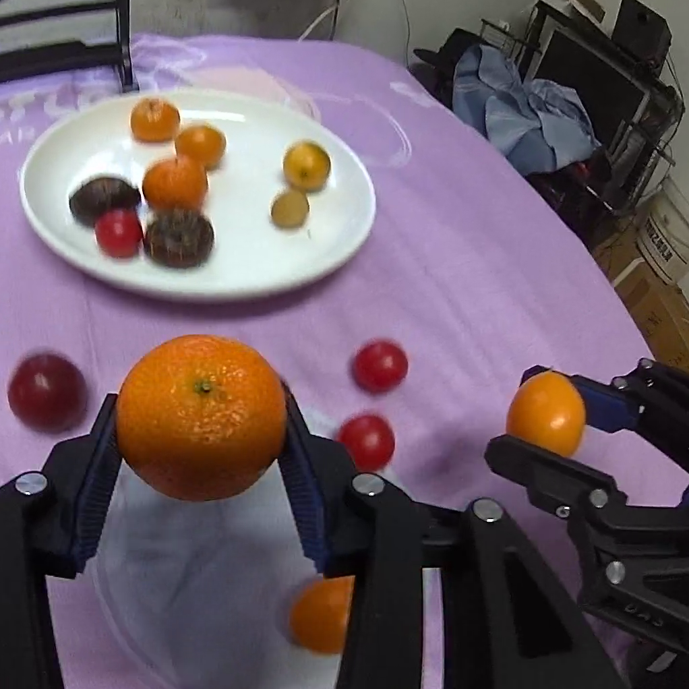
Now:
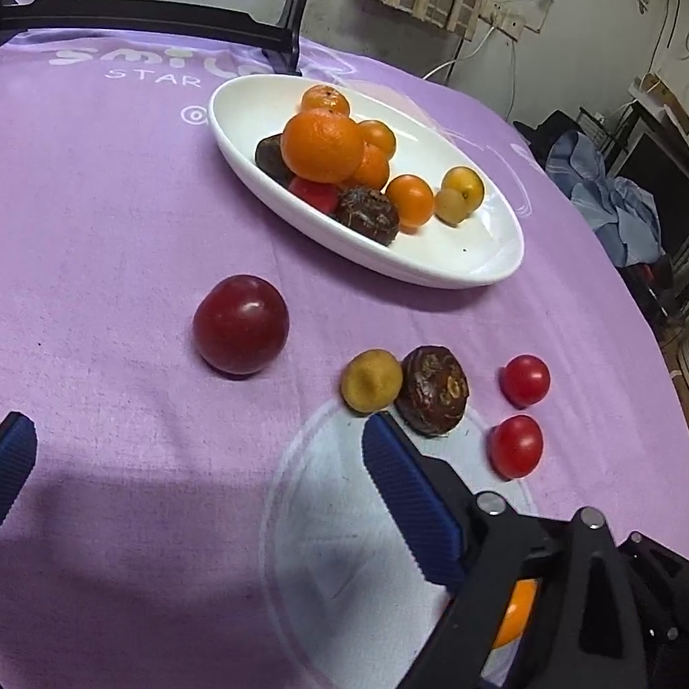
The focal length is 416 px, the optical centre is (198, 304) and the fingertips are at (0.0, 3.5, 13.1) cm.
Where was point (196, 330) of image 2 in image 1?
[11, 405]
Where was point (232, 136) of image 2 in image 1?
[42, 199]
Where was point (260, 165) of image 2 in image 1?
[72, 218]
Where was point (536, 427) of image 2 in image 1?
[381, 422]
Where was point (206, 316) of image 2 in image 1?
[13, 394]
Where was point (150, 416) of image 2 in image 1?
out of view
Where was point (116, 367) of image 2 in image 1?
out of view
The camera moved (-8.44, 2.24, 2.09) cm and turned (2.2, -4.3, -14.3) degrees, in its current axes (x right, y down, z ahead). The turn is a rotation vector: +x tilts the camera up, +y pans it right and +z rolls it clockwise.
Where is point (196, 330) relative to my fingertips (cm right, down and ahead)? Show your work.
Same point in image 1: (11, 405)
Lens distortion: too large to triangulate
Depth ≈ 16.2 cm
Right of the camera = (x − centre x) × depth / focal length = (196 − 198) × 16.2 / 416 = -0.1 cm
Down from the camera = (y − centre y) × depth / focal length = (330 − 304) × 16.2 / 416 = 1.0 cm
From the fingertips = (right, down, depth) − fingertips = (-0.1, 1.0, 16.2) − (0.0, 3.5, 13.1) = (-0.1, -2.5, 3.1) cm
Would the fingertips close on that exact spot? no
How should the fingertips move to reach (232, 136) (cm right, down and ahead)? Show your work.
Same point in image 1: (42, 199)
Lens distortion: too large to triangulate
Depth ≈ 26.5 cm
Right of the camera ≈ 2.4 cm
Down from the camera ≈ -11.4 cm
From the fingertips = (right, down, depth) − fingertips = (2.4, -11.4, 26.5) − (0.0, 3.5, 13.1) = (2.4, -14.9, 13.4) cm
Would the fingertips close on that exact spot? no
